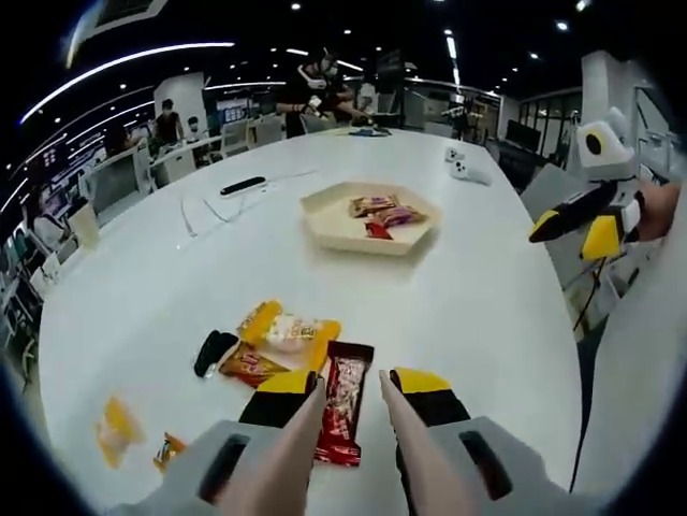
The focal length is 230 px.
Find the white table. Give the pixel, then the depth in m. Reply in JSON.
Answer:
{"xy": [483, 311], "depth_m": 0.211}

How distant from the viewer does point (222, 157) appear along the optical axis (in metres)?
2.281

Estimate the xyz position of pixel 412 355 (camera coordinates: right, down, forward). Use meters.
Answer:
(0.054, 0.077, 0.177)

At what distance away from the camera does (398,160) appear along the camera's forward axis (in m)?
0.699

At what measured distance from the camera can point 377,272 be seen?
0.261 metres

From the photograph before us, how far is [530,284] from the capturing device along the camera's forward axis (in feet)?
0.785

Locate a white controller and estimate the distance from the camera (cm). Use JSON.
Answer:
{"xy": [461, 168], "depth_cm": 56.7}

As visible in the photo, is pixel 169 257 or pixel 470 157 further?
pixel 470 157

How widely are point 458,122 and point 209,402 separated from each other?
5591 mm

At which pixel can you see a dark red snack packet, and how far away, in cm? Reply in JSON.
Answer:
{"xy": [345, 414], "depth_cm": 12.9}

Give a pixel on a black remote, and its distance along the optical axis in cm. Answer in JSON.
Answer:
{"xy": [244, 186], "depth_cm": 47.7}

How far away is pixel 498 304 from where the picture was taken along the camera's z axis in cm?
21.6

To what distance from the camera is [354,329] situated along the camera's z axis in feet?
0.655

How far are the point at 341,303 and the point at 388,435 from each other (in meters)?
0.133

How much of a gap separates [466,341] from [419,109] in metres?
5.587

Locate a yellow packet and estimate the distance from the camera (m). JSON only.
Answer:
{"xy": [290, 327], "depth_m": 0.184}

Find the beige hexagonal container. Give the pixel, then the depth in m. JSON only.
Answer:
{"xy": [321, 219], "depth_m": 0.348}

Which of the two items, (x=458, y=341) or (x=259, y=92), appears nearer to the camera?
(x=458, y=341)

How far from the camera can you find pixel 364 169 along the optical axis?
1.952ft

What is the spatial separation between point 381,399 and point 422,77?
19.805 feet

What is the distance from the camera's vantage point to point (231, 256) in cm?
28.4

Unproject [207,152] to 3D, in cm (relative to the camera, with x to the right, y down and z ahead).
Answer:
(-186.2, -147.7, 230.4)

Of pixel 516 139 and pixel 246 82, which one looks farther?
pixel 246 82
